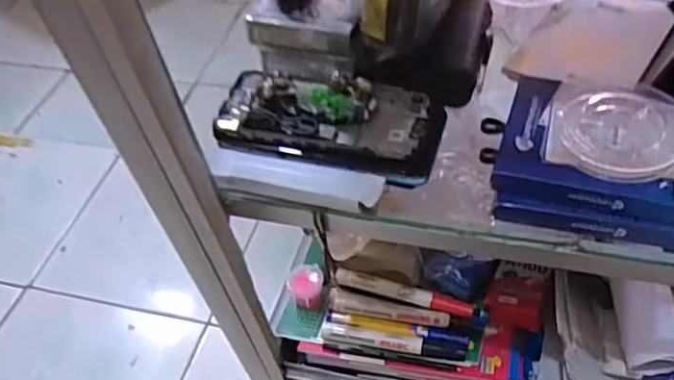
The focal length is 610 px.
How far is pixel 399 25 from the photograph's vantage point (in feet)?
1.45

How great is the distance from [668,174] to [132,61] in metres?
0.32

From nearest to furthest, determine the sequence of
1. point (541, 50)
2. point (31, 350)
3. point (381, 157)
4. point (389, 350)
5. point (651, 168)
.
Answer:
point (651, 168)
point (381, 157)
point (541, 50)
point (389, 350)
point (31, 350)

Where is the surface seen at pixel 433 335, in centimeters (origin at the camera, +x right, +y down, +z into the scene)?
(9.5, 14.2, 57.9)

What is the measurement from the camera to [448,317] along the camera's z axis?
58.3 centimetres

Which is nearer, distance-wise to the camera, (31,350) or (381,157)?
(381,157)

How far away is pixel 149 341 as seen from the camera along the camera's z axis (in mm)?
852

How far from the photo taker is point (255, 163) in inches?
17.59

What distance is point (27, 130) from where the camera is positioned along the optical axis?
4.156 ft

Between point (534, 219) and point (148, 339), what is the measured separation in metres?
0.63

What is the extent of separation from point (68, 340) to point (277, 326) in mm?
407

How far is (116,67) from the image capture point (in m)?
0.33

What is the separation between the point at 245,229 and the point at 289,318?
0.33 meters

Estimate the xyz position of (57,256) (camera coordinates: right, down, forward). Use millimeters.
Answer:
(-430, 105, 976)

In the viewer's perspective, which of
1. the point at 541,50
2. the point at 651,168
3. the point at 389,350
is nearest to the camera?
the point at 651,168

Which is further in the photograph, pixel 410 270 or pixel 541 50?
pixel 410 270

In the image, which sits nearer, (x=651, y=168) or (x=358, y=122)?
(x=651, y=168)

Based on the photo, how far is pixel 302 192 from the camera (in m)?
0.43

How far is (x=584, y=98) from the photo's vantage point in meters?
0.41

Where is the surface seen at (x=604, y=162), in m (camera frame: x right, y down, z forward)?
(0.170, -0.018, 0.375)

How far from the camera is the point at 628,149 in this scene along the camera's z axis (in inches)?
14.85

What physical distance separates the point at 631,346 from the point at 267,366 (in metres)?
0.33

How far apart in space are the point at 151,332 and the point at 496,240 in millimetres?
608
